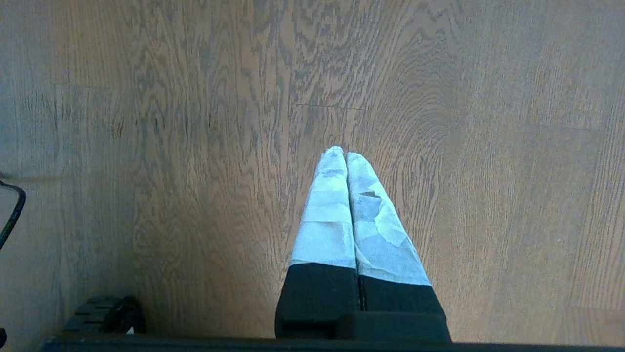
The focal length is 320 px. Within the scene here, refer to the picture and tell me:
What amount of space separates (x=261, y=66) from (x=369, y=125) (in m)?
0.207

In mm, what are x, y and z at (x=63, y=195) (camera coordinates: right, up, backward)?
(-449, -31, -554)

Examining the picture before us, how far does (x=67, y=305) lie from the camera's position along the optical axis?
59.0 cm

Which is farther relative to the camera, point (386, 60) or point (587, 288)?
point (587, 288)

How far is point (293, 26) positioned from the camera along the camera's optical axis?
509mm

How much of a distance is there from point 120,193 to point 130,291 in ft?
0.622

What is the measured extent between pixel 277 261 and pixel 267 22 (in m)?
0.413

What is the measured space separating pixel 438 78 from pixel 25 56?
0.688m

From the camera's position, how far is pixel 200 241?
57.2 cm

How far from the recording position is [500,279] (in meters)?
0.593

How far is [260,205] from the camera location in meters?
0.561

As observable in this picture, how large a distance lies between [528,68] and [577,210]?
0.278 m

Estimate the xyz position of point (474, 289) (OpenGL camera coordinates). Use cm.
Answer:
(30.6, -21.3, -59.6)

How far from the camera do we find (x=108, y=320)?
1.583 feet

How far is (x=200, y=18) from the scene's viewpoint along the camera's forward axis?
506 mm

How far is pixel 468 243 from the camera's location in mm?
579

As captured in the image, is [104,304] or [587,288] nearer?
[104,304]

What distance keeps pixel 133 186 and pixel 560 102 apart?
760mm

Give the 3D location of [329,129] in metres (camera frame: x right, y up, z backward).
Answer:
(0.026, 0.083, -0.539)

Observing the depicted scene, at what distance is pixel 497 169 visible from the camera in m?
0.556
